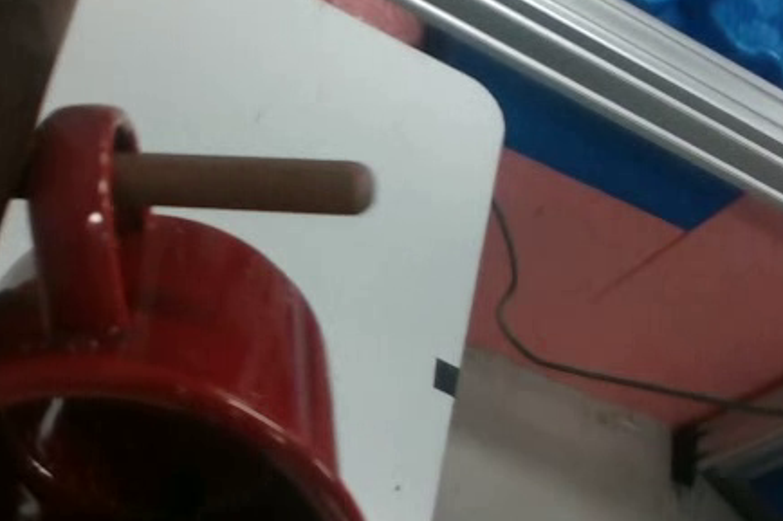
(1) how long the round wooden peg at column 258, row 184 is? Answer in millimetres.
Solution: 46 millimeters.
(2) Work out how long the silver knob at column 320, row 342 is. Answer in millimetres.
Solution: I can't tell, because I don't see any silver knob.
